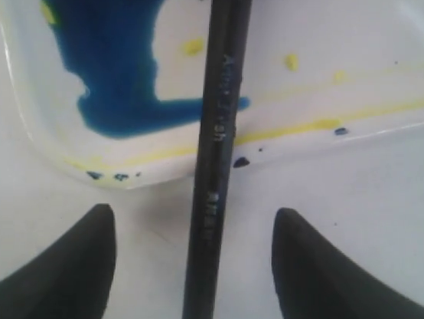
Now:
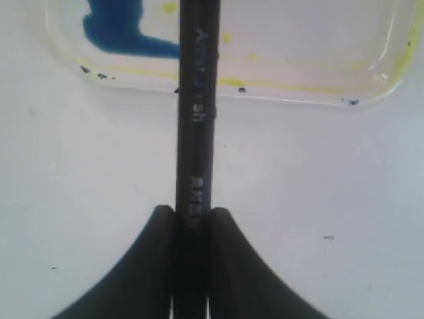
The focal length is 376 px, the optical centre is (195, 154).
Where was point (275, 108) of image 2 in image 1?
[402, 143]
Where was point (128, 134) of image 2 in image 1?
[183, 250]
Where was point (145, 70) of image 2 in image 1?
[181, 148]
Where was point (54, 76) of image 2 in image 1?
[56, 197]
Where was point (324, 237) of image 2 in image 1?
out of view
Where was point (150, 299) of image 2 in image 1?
on the gripper
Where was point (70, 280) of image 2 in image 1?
out of view
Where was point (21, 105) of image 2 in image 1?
[20, 253]
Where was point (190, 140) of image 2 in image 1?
moved
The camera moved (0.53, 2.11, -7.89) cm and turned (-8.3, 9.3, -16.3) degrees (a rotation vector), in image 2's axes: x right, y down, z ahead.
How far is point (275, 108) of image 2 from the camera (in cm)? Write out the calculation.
Same point in image 1: (402, 143)
Lens distortion: small
With the camera's turn undone = (402, 143) rotated by (8.3, -9.3, 16.3) degrees = (332, 138)
Parallax in x = 332 - 275 = 57 px
Pixels from centre = 332 - 195 = 137 px
Depth = (focal length * move right - pixels from centre * move ahead) / parallax = (376 * 0.53 - 137 * (-7.89)) / 57 = (199.28 - (-1080.93)) / 57 = 1280.21 / 57 = 22.5 cm
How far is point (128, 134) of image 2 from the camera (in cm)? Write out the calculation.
Same point in image 1: (183, 250)
Lens distortion: small
With the camera's turn undone = (183, 250) rotated by (8.3, -9.3, 16.3) degrees = (104, 180)
Parallax in y = 180 - 134 = 46 px
Pixels from centre = 180 - 154 = 26 px
Depth = (focal length * move down - pixels from centre * move ahead) / parallax = (376 * 2.11 - 26 * (-7.89)) / 46 = (793.36 - (-205.14)) / 46 = 998.5 / 46 = 21.7 cm
